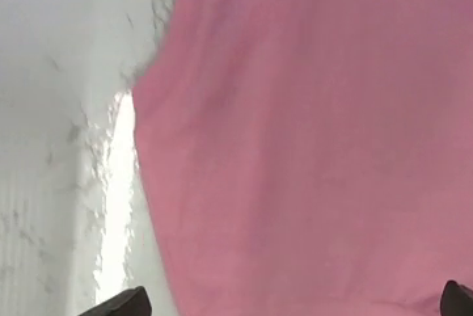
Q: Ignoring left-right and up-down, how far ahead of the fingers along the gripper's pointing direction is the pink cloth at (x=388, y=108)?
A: The approach-axis offset between the TCP and the pink cloth at (x=388, y=108) is 7.5 inches.
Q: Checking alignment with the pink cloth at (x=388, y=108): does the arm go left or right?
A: With respect to the fingers, the pink cloth at (x=388, y=108) is located on the right.
